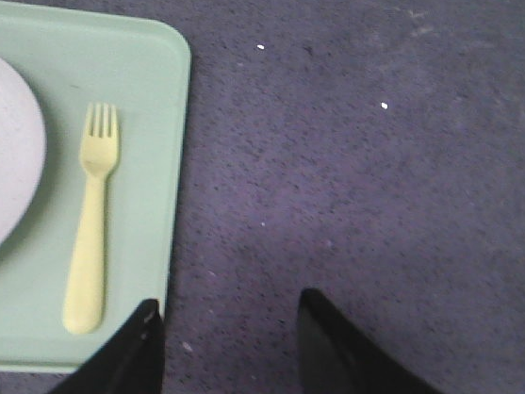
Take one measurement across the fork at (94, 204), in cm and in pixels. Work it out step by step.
True size ≈ 16.1 cm
Opposite edges: (80, 333), (105, 104)
Size in pixels = sqrt((105 - 80)^2 + (333 - 104)^2) = 230 px
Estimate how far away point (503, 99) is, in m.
0.400
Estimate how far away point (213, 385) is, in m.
0.277
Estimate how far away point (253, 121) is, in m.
0.358
